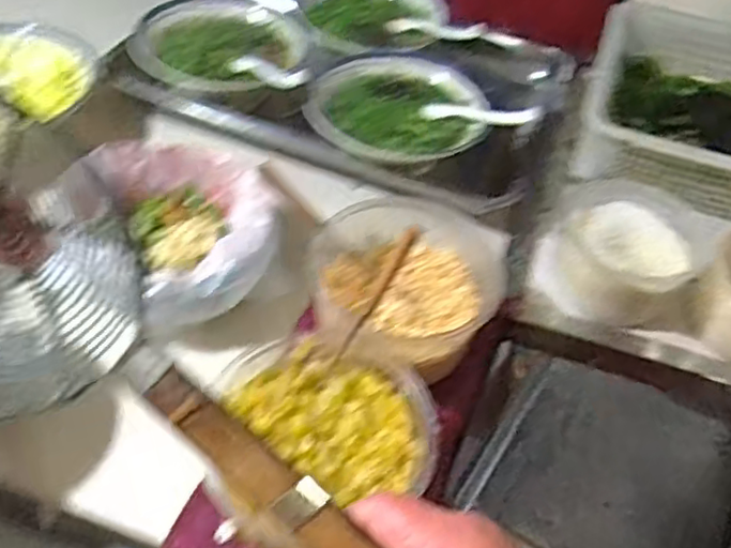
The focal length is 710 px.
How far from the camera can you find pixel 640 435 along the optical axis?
1.08m

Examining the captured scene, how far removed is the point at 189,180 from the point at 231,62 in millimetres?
187

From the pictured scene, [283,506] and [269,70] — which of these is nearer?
[283,506]

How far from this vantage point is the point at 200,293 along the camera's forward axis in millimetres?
585

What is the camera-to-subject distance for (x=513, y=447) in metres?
1.08

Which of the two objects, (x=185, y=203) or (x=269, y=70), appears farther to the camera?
(x=269, y=70)

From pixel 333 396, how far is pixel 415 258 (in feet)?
0.57

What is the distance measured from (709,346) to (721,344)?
0.53 inches

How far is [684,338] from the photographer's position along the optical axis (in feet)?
2.23

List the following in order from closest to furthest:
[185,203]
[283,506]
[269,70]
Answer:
[283,506]
[185,203]
[269,70]

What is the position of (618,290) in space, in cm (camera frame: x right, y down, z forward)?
(22.7, 1.5, 64.6)

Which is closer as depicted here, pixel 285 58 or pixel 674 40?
pixel 285 58

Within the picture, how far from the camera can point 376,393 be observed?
52.8cm

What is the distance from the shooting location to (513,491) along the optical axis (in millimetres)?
1052

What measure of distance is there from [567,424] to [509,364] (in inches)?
4.92

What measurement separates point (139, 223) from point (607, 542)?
77.3cm

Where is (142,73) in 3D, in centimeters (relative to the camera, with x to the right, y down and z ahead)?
(-25.0, -22.6, 79.6)

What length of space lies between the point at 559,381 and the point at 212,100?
0.69 m

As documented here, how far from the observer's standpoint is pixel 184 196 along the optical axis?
0.69 m

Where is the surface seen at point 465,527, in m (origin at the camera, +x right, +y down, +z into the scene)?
(0.042, 0.106, 0.299)

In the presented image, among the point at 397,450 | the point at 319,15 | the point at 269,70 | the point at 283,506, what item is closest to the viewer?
the point at 283,506

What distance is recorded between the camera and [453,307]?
603 millimetres

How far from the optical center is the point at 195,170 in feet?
2.27
